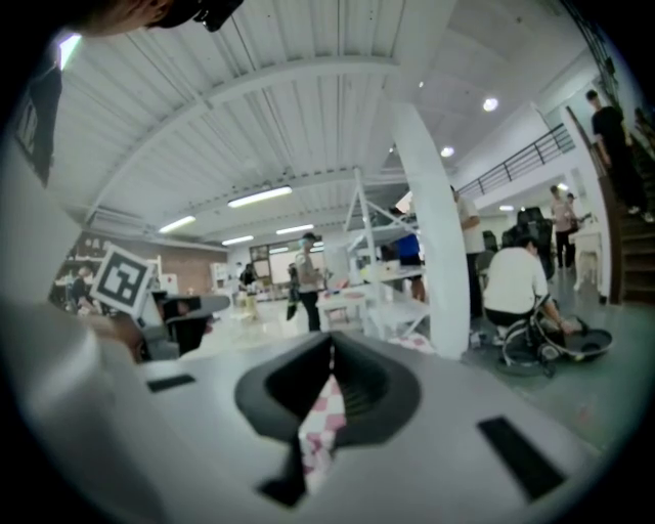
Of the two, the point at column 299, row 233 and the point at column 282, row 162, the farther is the point at column 299, row 233.
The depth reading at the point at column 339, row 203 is four hundred twenty centimetres.
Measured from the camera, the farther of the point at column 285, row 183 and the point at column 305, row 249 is the point at column 285, row 183.
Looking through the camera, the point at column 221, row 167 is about one hundred eighty-six centimetres away.
